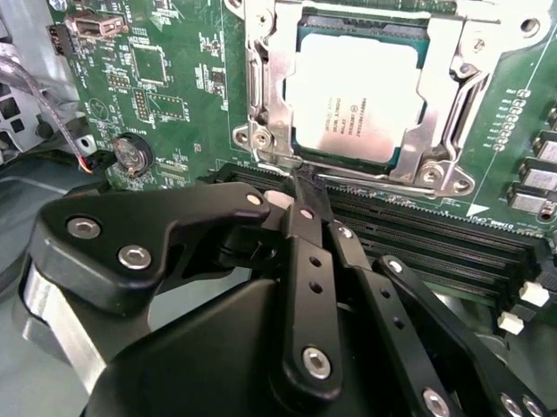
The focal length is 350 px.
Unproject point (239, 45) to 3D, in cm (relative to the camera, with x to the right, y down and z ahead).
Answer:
(-1.5, -6.3, 13.7)

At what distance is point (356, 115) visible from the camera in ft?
0.42

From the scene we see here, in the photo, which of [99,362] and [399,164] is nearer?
[99,362]

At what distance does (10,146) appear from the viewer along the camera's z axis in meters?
0.22

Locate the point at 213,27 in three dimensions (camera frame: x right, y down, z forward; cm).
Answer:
(-2.5, -7.0, 13.6)

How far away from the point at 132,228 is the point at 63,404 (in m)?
0.10

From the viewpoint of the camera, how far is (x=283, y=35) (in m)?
0.12

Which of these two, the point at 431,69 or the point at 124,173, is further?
the point at 124,173

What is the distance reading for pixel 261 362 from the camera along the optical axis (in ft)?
0.22

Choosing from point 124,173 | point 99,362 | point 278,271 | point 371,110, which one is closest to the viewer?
point 99,362

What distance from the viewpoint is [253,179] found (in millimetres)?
170

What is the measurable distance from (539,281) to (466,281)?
3.5cm

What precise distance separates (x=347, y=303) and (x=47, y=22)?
203 millimetres

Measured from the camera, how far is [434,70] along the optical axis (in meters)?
0.11

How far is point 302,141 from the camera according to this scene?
143 millimetres

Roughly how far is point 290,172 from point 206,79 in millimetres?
54

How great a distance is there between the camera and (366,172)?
14.3 centimetres

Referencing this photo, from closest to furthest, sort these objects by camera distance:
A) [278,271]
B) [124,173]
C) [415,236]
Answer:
[278,271] < [415,236] < [124,173]

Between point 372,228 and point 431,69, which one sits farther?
point 372,228

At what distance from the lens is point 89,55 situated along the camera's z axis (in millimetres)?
167

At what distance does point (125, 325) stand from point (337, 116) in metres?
0.10

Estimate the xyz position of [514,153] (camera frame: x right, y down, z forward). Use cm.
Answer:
(8.3, -1.9, 12.3)

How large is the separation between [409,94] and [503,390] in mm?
89
